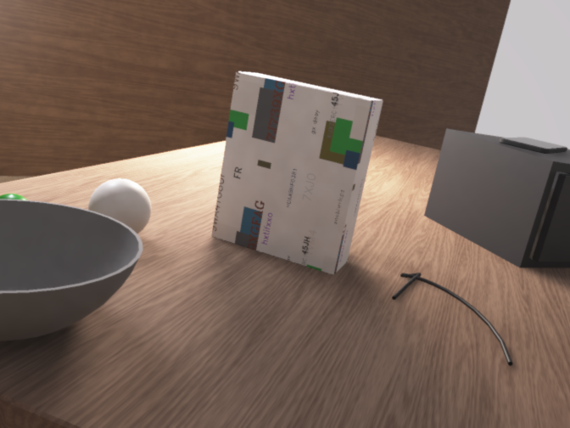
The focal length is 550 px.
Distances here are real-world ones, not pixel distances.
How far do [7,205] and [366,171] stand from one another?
0.373 m

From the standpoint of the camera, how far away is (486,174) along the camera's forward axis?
2.813 feet

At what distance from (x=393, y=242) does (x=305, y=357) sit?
384mm

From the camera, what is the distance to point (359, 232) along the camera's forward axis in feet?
2.687

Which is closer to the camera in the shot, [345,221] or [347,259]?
[345,221]

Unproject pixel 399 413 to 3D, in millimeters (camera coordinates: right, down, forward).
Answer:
(84, 145, 399)

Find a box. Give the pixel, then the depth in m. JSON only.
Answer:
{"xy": [294, 169], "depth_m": 0.628}

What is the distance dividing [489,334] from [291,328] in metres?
0.213

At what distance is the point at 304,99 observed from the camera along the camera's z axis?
23.93 inches

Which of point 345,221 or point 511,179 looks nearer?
point 345,221

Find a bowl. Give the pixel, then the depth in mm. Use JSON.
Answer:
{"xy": [21, 261], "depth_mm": 494}

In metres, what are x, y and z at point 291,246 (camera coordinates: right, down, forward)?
(0.008, 0.038, 0.649)

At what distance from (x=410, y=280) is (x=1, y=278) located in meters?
0.427

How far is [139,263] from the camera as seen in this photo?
1.882ft

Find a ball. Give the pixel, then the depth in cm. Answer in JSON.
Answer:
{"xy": [122, 203], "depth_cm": 59.2}

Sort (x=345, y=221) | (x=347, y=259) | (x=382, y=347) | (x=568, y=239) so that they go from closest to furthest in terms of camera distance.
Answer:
(x=382, y=347)
(x=345, y=221)
(x=347, y=259)
(x=568, y=239)

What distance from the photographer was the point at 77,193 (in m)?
0.760

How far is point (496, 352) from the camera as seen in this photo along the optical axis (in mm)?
518

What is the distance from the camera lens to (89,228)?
0.508 metres

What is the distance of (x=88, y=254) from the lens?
0.499 metres
